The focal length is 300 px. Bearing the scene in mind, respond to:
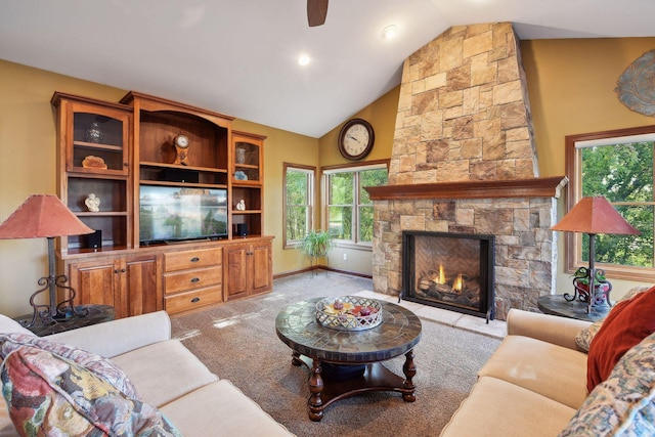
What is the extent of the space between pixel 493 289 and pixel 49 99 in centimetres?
518

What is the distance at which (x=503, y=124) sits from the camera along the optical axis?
10.7 ft

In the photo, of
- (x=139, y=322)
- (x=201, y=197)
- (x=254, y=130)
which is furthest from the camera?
(x=254, y=130)

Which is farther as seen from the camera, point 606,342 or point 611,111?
point 611,111

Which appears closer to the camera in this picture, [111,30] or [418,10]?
[111,30]

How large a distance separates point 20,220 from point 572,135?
4.91 meters

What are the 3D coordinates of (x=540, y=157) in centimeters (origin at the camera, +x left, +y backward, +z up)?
(-249, -346, 72)

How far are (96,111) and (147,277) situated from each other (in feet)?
5.96

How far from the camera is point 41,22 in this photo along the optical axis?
8.47 feet

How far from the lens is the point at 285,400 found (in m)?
1.95

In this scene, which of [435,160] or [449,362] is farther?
[435,160]

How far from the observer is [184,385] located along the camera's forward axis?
4.40 feet

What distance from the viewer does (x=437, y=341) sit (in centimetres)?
284

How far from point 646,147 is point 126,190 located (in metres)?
5.51

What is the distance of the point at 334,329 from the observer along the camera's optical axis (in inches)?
76.5

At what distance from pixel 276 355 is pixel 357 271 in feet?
10.1

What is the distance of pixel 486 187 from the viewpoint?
330cm

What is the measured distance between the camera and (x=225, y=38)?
3152 millimetres

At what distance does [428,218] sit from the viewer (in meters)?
3.80

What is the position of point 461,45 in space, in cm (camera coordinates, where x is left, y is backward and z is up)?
(-162, -360, 210)

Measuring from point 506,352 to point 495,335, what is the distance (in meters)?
1.54

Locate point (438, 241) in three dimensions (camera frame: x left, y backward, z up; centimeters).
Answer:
(-143, -381, -29)

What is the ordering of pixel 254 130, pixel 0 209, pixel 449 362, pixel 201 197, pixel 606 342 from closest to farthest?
1. pixel 606 342
2. pixel 449 362
3. pixel 0 209
4. pixel 201 197
5. pixel 254 130
